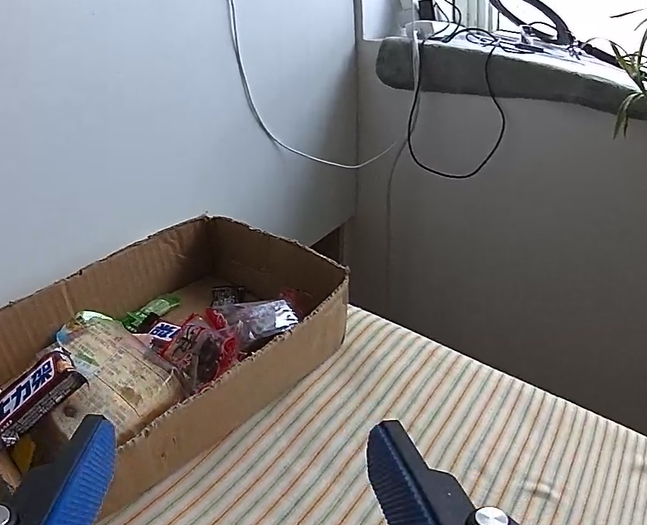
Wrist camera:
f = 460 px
Q: please estimate depth for the surface at (x=182, y=419)
[A] 36.3 centimeters
[B] 22.2 centimeters
A: [B] 22.2 centimeters
Q: What's the camera's distance to the surface at (x=21, y=364)?
[A] 113.6 centimeters
[B] 29.8 centimeters
[C] 58.2 centimeters
[D] 221.6 centimeters
A: [B] 29.8 centimeters
Q: If I drew a straight line from the surface at (x=404, y=310) to the surface at (x=182, y=419), how long would it be?
[A] 40.9 centimeters
[B] 66.4 centimeters
A: [B] 66.4 centimeters
Q: Straight-line distance, the surface at (x=217, y=258) to the surface at (x=542, y=147)?
[A] 47.5 centimeters
[B] 70.1 centimeters
[C] 103.3 centimeters
[D] 152.4 centimeters
A: [A] 47.5 centimeters
Q: Tell me the distance from the viewpoint to the surface at (x=542, y=147).
[A] 269.5 centimeters
[B] 27.8 centimeters
[C] 59.3 centimeters
[D] 126.4 centimeters
A: [C] 59.3 centimeters
